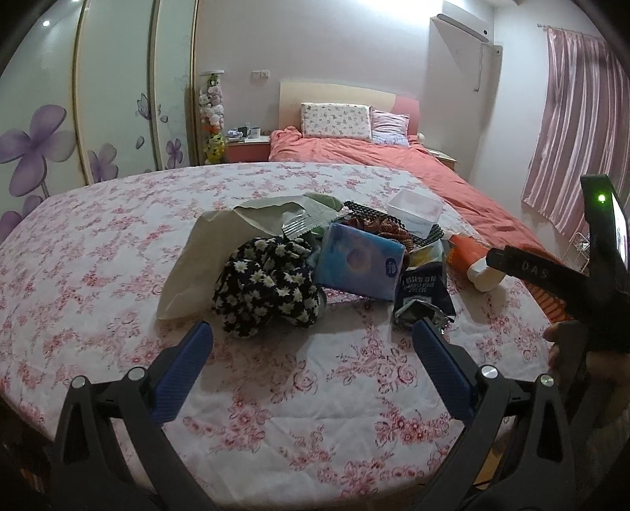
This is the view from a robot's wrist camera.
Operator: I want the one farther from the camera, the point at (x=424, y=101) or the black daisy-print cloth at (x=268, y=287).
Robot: the point at (x=424, y=101)
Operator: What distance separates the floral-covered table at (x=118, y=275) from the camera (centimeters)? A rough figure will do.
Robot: 21 cm
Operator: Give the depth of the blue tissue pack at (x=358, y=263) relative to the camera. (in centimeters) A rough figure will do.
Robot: 19 cm
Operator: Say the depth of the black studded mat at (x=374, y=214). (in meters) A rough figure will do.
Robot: 0.28 m
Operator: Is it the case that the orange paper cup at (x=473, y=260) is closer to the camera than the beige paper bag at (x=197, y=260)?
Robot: no
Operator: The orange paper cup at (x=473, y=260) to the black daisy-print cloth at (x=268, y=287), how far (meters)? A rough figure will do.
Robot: 0.22 m
